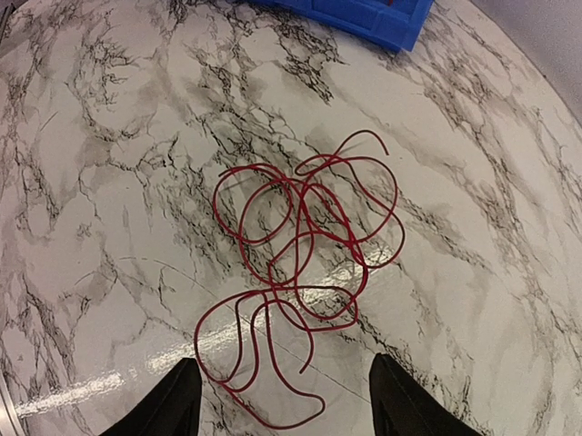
The blue bin located at [393, 26]: offset from the fingertips, in the hand frame? Use centimetres. Reply in plain English.

Your fingertips get to the blue bin located at [393, 26] if you move the hand 10.1cm to the right, 13.9cm up and 23.0cm forward.

From the wrist camera view, how far is the red coil located at [296, 188] from the fingertips? Use centimetres. Reply in plain English.

The distance from the fingertips to the red coil located at [296, 188] is 16.0cm.

